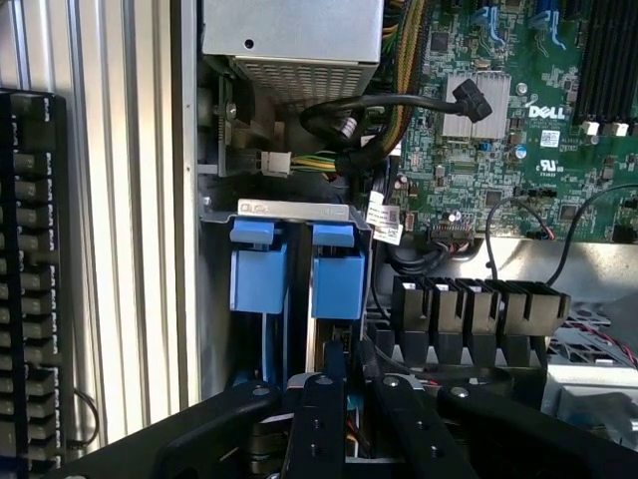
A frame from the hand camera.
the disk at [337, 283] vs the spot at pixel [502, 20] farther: The spot at pixel [502, 20]
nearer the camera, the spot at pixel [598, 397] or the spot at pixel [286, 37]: The spot at pixel [286, 37]
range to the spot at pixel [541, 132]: 286 mm
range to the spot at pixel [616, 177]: 292 mm
